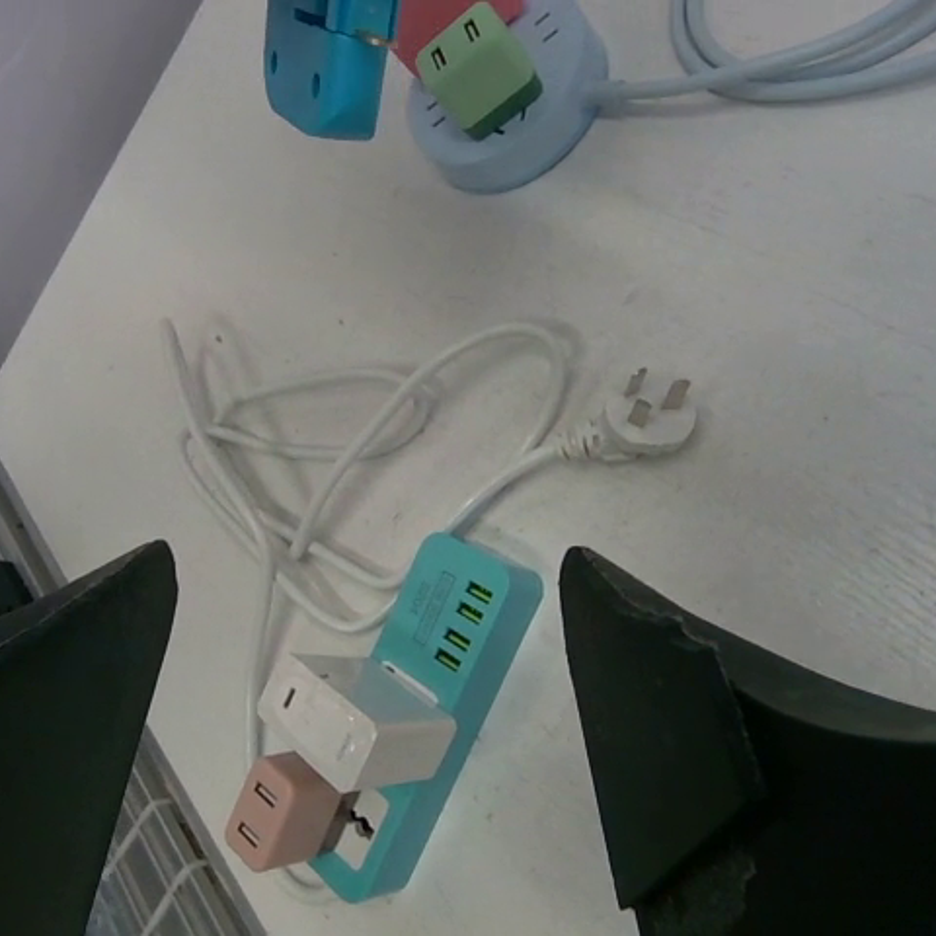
the teal power strip at (428, 673) left or right of hand	right
distance from fingertips to the pink adapter at (285, 810) (inches)	7
the teal power strip at (428, 673) forward separation from the fingertips along the gripper's pointing direction (inches)	2
